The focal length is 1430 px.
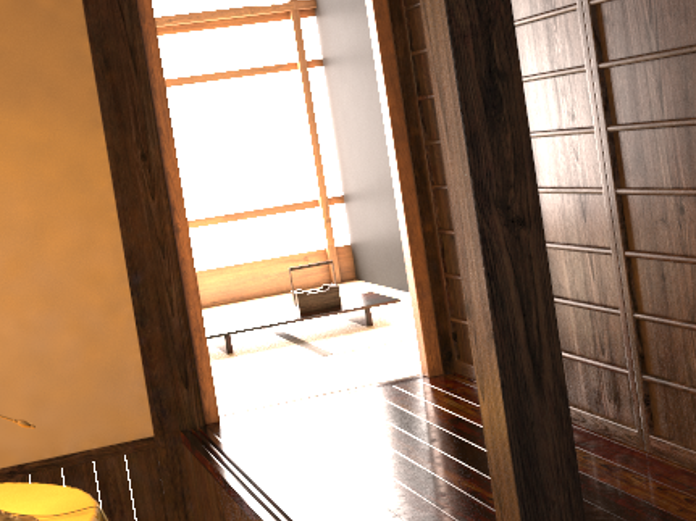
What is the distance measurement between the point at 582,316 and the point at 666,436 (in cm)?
60

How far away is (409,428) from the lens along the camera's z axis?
5291 mm

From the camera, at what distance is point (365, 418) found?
18.3 feet

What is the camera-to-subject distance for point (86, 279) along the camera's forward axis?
5813 millimetres

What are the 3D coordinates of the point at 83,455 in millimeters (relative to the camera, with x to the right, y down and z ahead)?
(-1057, 781, 5842)

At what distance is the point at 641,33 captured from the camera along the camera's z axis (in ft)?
13.1

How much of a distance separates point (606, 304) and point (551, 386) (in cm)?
245

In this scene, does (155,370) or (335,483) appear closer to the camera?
(335,483)

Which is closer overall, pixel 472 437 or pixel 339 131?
pixel 472 437

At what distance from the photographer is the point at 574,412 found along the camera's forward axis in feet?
16.1

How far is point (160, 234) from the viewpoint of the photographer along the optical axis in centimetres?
588

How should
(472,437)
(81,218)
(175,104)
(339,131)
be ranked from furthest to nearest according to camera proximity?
(175,104) > (339,131) > (81,218) > (472,437)

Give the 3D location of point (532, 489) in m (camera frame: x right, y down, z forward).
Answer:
(0.28, 0.34, 2.15)

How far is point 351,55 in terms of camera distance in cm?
962

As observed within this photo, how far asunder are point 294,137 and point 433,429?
9726 millimetres

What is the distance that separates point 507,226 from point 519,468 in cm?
36

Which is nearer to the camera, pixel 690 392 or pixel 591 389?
pixel 690 392

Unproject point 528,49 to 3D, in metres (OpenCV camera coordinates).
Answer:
(0.61, -0.71, 4.78)

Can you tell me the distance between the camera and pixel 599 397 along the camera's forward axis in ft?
15.5

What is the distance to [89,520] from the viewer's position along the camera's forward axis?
144 inches

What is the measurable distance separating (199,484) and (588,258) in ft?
6.27

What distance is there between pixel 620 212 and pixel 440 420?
1367 mm

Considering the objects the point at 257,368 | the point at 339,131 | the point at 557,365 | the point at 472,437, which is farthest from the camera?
the point at 339,131
